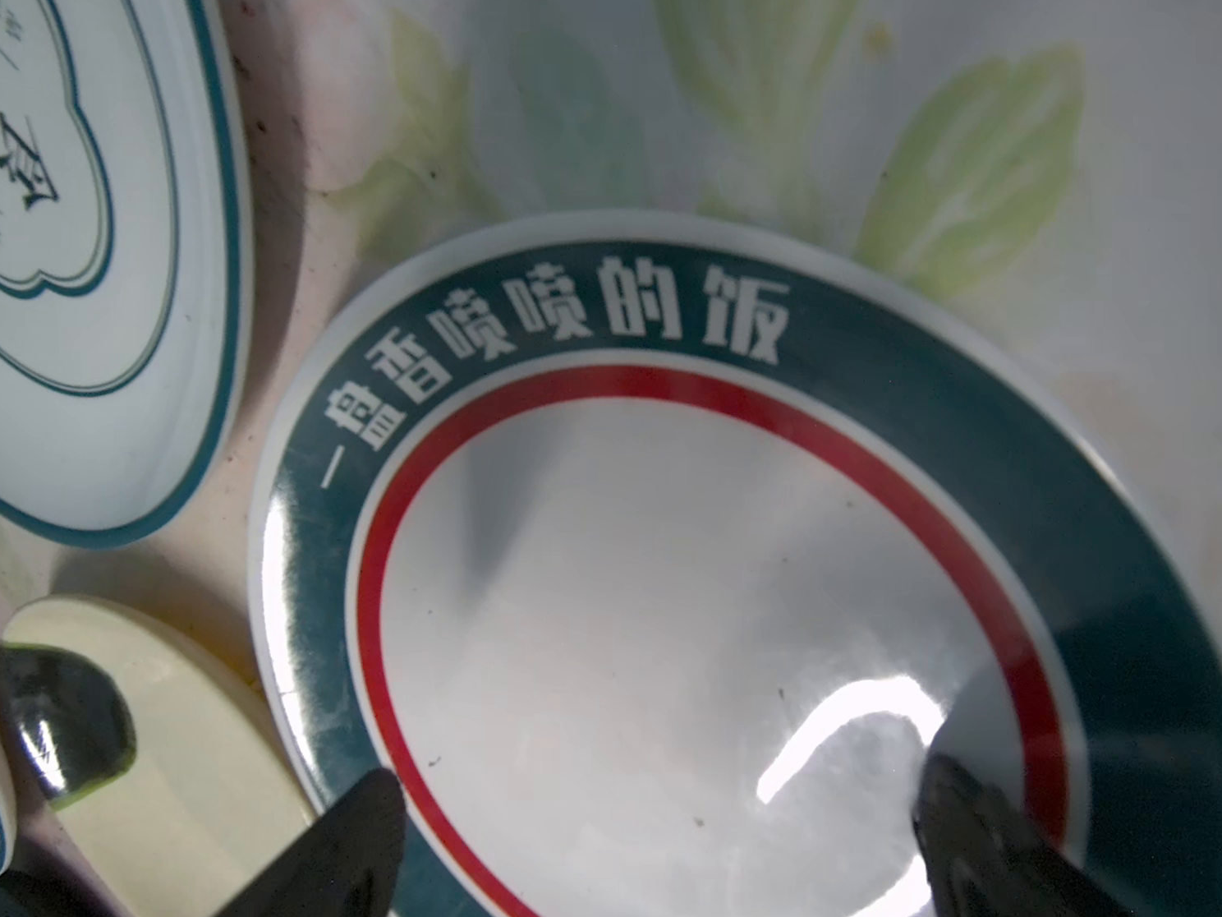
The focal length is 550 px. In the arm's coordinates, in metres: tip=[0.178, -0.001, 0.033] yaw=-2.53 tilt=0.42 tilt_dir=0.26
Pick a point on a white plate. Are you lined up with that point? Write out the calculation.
White plate: at (50, 196)
Going straight down, the gripper lands at: (689, 692)
Error right in the picture: about -0.164 m
Error up in the picture: about 0.095 m
Picture right, in the arm's axes = (cos(yaw), sin(yaw)) = (cos(-2.53), sin(-2.53)) = (-0.819, -0.574)
Picture up, in the arm's axes = (-sin(yaw), cos(yaw)) = (0.574, -0.819)
Move = error right * picture right + error up * picture up = -0.164 * (-0.819, -0.574) + 0.095 * (0.574, -0.819) = (0.189, 0.016) m
Target = tip + move = (0.178, -0.001) + (0.189, 0.016) = (0.367, 0.015) m
Length of the move = sqrt(0.189^2 + 0.016^2) = 0.190 m
Lined up (within 0.02 m)? 0.190 >= 0.02, so no
